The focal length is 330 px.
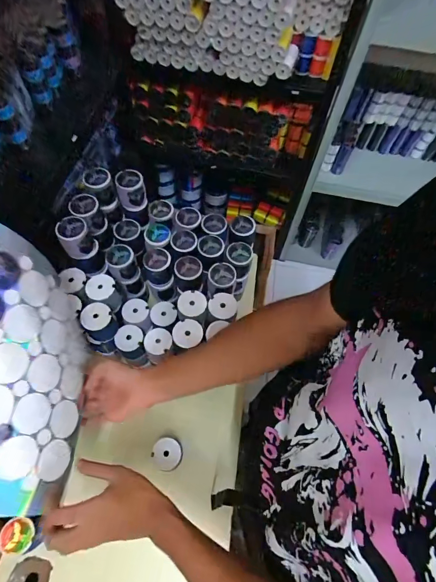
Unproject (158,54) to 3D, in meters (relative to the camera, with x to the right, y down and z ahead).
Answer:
(-0.185, -0.735, 1.039)

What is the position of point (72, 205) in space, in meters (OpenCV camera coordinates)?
(-0.286, -0.168, 0.658)

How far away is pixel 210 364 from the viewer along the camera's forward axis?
49.3cm

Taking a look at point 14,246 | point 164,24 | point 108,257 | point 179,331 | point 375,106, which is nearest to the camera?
point 14,246

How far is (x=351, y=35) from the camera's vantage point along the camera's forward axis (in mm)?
888

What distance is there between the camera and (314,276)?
5.797 ft

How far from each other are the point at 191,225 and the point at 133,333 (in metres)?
0.256

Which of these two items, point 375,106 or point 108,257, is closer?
point 108,257

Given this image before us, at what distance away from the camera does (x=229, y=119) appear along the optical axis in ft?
3.929

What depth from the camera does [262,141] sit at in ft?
4.208

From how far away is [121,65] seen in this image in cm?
109.0

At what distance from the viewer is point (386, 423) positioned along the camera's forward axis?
24.6cm

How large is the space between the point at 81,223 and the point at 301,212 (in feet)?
3.752

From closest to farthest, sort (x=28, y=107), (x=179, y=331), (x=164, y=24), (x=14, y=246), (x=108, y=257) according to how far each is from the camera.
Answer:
(x=14, y=246)
(x=179, y=331)
(x=108, y=257)
(x=28, y=107)
(x=164, y=24)

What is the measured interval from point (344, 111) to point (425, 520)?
1.312 m

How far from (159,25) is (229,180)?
0.721 m

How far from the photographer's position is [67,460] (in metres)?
0.458

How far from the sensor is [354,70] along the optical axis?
3.414 feet

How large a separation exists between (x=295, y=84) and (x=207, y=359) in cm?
96.2

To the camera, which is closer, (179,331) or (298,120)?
(179,331)

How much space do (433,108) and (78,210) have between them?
1.276 meters

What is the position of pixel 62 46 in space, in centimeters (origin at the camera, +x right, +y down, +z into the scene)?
(-45.9, -72.2, 98.9)

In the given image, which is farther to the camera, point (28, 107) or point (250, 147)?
point (250, 147)
